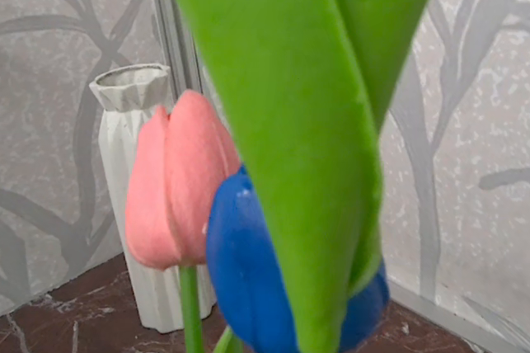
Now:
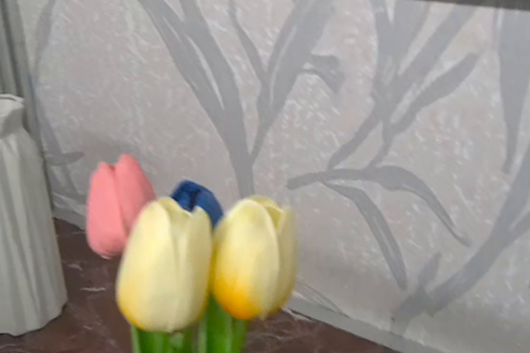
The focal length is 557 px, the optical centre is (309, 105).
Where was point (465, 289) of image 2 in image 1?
out of view
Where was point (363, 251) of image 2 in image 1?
out of view
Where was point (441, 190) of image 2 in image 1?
out of view
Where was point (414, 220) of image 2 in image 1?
out of view
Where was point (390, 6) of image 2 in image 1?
out of view
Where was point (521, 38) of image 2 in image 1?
out of view
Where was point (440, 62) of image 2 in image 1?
out of view
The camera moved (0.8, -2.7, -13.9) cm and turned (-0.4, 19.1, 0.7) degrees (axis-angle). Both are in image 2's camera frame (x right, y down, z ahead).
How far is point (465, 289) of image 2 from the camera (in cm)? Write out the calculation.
Same point in image 1: out of view, so can't triangulate
Depth by eye ≈ 58.8 cm
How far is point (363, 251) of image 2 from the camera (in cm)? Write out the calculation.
Same point in image 1: out of view, so can't triangulate
Depth by eye ≈ 63.6 cm
